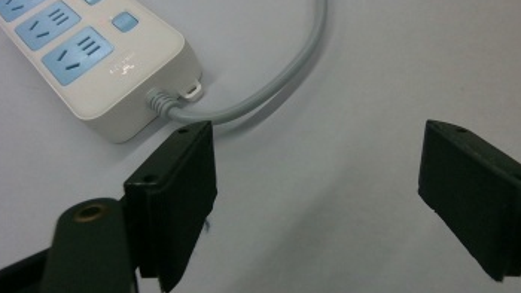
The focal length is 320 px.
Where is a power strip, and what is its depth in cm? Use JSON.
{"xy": [106, 52], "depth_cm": 18.3}
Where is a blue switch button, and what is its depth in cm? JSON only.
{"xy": [122, 21], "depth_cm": 19.6}
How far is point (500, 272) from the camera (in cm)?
7.1
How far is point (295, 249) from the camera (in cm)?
14.7
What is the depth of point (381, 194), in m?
0.155
